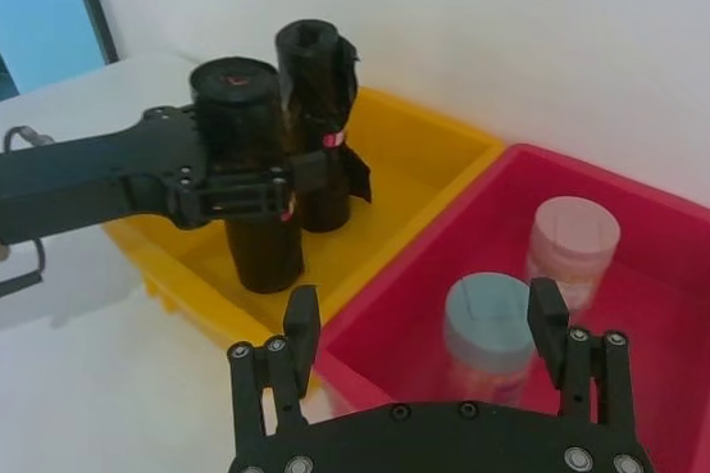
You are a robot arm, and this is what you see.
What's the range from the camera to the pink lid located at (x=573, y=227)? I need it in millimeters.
299 mm from the camera.
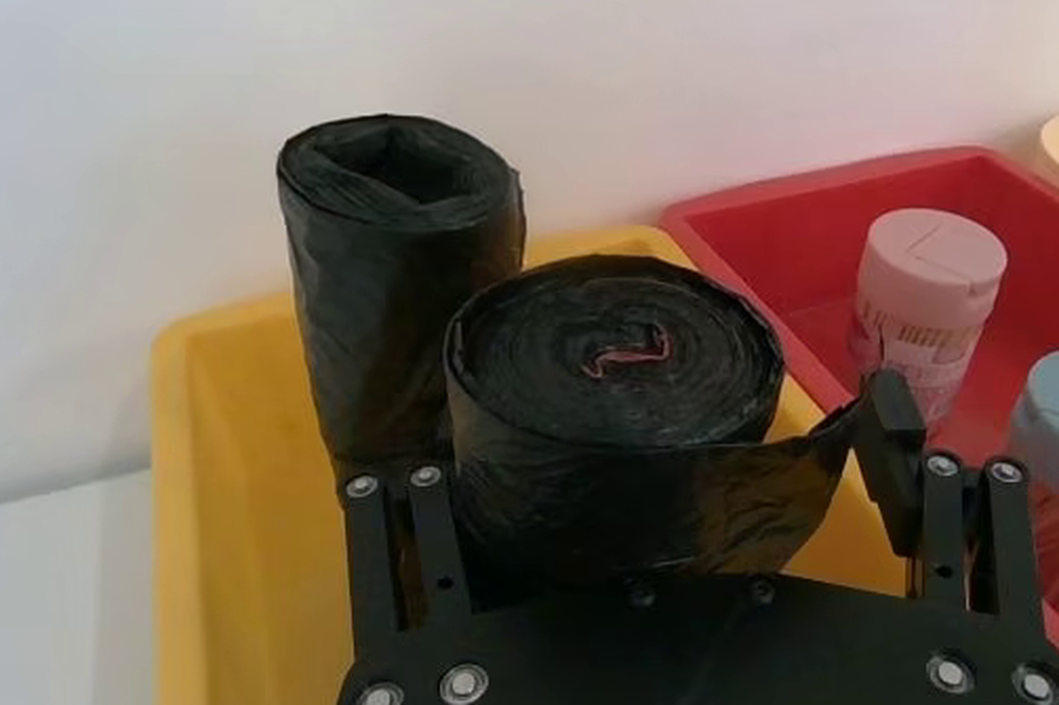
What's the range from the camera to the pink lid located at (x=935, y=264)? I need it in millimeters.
303 mm from the camera.
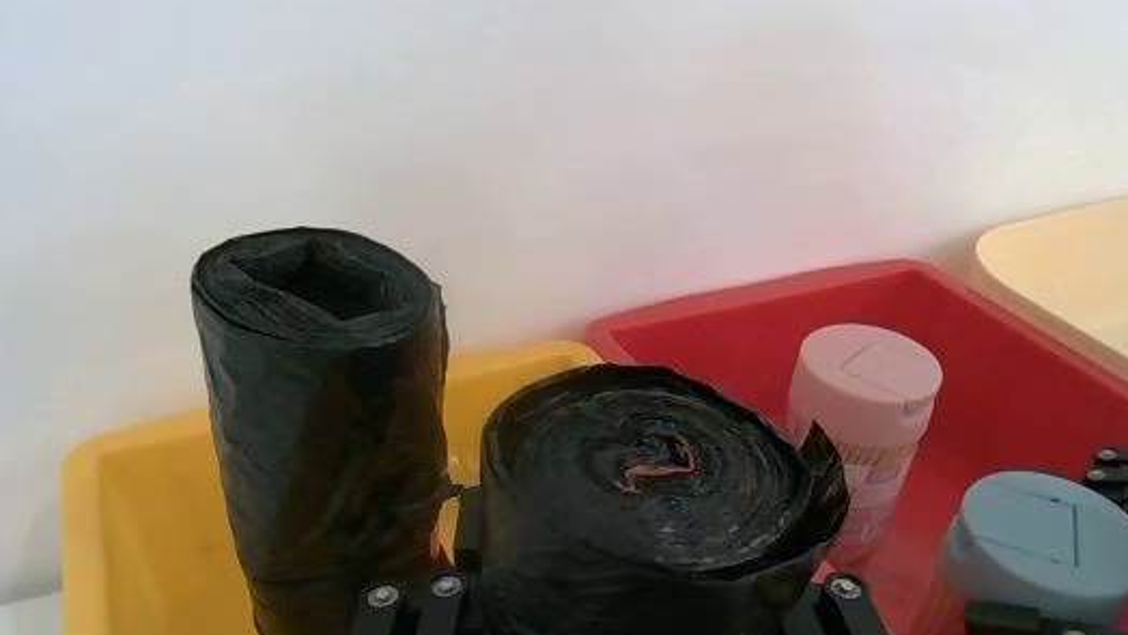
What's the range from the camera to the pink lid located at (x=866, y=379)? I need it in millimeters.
303 mm from the camera.
